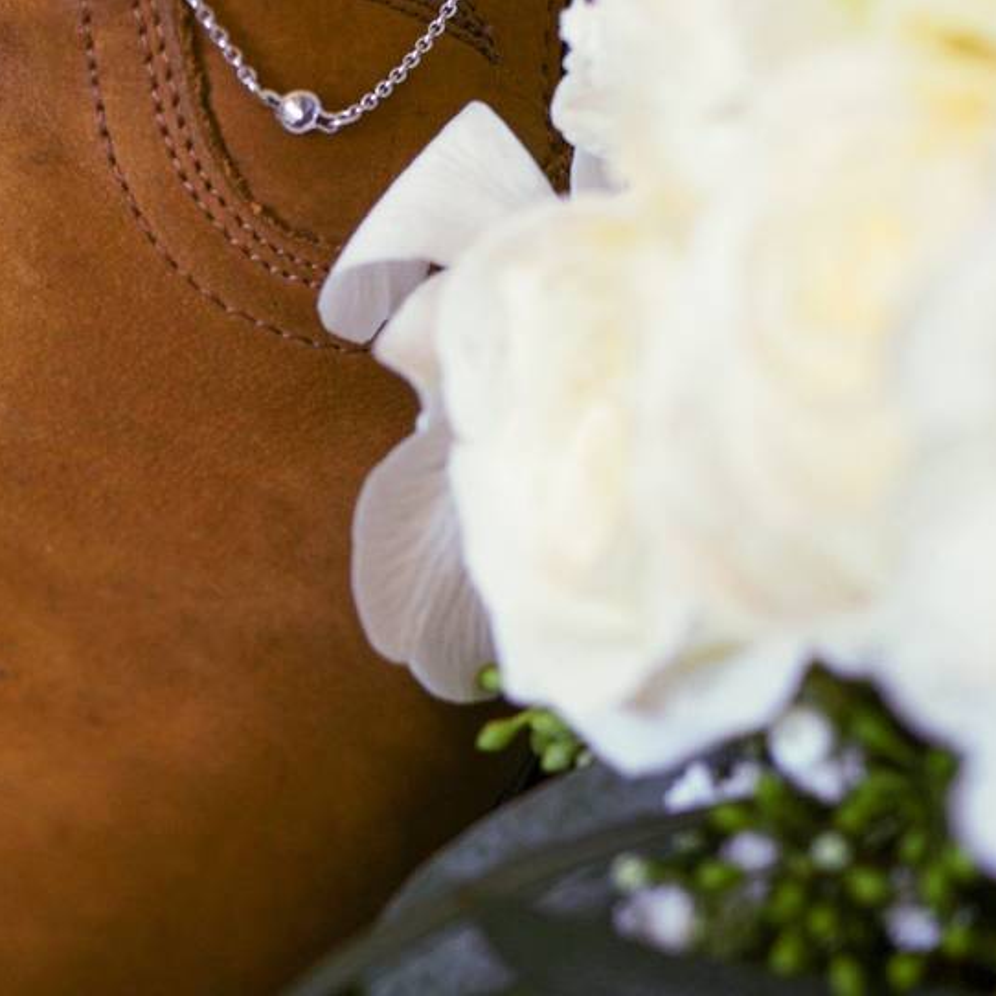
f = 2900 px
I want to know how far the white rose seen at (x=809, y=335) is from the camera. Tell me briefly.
Around 36.5 centimeters.
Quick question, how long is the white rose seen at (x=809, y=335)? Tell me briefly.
around 7.5 centimeters
